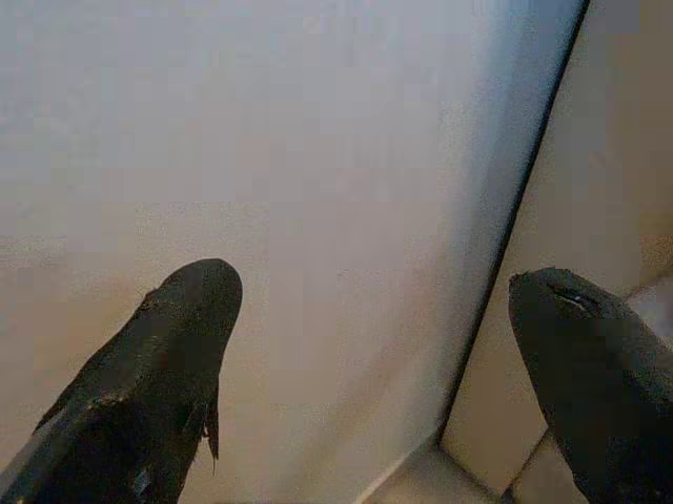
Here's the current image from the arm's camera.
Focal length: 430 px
Find the depth of point (311, 82). [inches] Just the number.

7.3

Find the distance between point (86, 139) and the camera. [inches] Just the number.

5.3

From this vantage point, how far off is point (206, 319)? [inches] Just the number.

3.1

Depth estimate for point (228, 242), please. [inches] Just the number.

7.8

